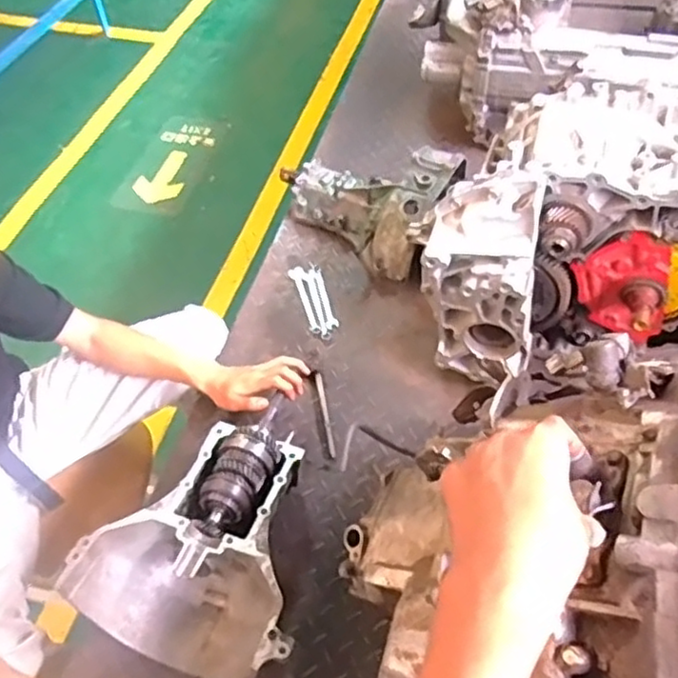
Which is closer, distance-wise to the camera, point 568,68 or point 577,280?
point 577,280

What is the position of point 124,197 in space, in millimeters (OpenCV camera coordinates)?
(-832, -548, 2555)

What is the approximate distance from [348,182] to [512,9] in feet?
1.527

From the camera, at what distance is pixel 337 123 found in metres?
1.627

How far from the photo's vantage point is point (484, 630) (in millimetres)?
316

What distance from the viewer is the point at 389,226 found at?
1.232 m

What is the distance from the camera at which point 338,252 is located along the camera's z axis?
4.374 feet

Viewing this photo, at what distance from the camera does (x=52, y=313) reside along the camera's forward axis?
1.097 m

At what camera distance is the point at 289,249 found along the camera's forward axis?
1.356 m

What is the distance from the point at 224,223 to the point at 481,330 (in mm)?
1644

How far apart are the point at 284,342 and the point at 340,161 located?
0.570 meters

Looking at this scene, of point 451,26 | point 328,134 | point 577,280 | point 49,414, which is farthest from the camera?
point 328,134

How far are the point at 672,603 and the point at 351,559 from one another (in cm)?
37.3

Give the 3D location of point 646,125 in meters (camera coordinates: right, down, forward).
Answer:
(0.431, -0.300, 0.926)

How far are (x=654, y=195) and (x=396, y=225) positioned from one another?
18.77 inches

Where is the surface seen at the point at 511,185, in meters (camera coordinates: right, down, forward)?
(0.236, -0.210, 0.901)

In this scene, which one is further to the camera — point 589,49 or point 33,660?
point 589,49

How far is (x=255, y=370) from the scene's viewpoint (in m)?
1.034

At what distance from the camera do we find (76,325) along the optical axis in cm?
112.5

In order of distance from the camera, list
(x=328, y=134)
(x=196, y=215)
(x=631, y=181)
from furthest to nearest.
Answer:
(x=196, y=215), (x=328, y=134), (x=631, y=181)

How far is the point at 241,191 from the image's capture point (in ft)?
8.404

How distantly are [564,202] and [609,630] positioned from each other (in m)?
0.591
